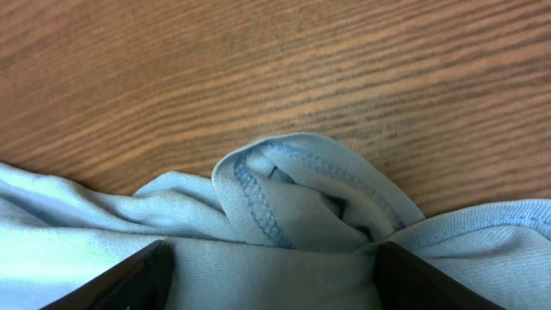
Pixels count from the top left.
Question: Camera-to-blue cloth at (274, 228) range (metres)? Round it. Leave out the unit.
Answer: 0.11

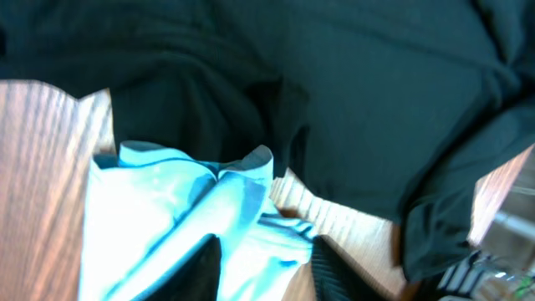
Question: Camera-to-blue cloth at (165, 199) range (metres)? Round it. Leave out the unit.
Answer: 0.20

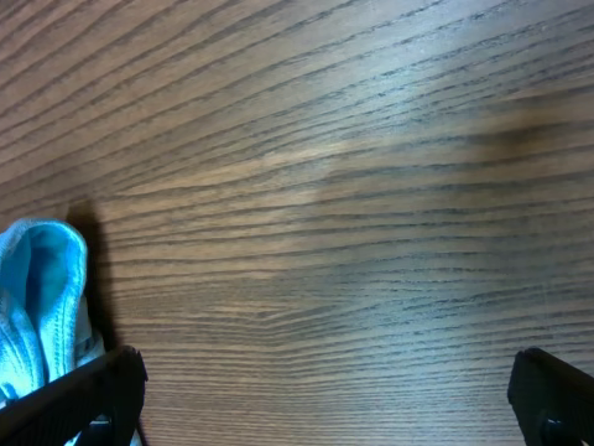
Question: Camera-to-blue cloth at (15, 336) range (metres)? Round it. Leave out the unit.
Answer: 0.19

